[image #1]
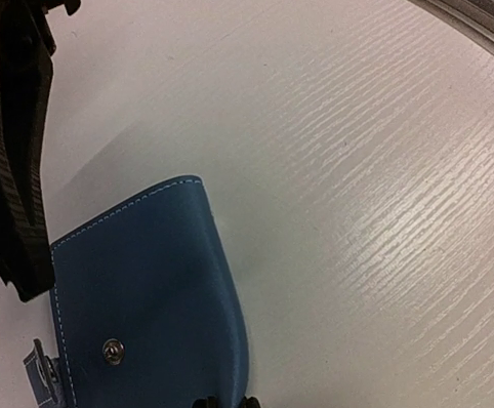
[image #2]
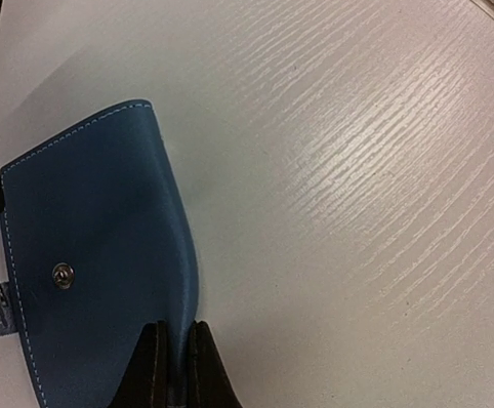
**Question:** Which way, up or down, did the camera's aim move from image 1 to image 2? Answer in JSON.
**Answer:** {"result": "down"}

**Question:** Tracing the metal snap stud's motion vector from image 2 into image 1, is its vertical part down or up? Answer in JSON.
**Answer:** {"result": "down"}

